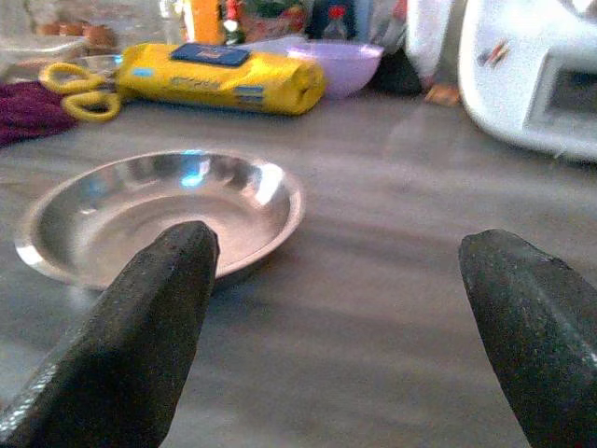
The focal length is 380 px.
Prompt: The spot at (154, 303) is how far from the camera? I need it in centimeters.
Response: Around 6.5 cm.

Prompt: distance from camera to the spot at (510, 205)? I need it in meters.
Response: Around 0.299 m.

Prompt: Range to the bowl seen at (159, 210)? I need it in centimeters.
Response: Around 25.5 cm.

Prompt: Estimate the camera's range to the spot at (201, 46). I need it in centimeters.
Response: Around 48.6 cm.

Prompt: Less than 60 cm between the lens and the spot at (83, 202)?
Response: Yep.

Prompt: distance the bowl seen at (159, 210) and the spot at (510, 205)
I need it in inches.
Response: Around 10.5 in.

